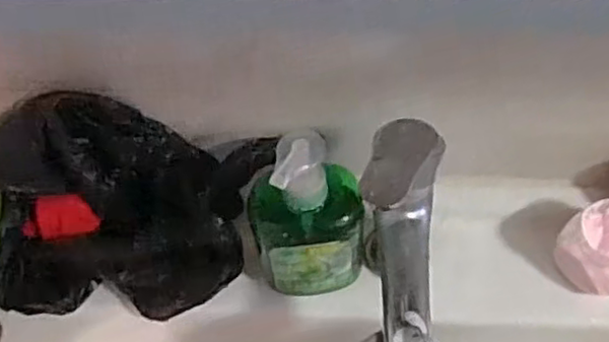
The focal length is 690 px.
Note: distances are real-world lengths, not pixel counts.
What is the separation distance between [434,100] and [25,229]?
0.375m

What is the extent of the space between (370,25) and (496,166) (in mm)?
176

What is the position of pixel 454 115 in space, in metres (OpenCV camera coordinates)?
(0.138, -0.051, 0.638)

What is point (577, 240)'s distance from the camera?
0.520 m

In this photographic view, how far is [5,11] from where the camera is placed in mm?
491

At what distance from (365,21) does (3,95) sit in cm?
32.6

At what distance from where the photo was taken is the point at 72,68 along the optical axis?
51.3cm

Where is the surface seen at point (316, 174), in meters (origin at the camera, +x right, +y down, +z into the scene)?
(0.008, 0.002, 0.452)

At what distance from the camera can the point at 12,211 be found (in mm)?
546

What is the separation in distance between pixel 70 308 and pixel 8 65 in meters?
0.198

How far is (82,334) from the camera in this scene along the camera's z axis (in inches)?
21.68

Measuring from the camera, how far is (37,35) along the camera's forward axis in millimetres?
500

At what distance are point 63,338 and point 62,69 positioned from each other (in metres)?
0.212

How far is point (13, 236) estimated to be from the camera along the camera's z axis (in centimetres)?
54.9

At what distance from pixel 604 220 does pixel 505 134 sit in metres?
0.115

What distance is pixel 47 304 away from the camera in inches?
21.74

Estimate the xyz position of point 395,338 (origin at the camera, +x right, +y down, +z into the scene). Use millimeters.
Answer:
(56, 104, 418)

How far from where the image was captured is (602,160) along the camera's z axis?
558 mm
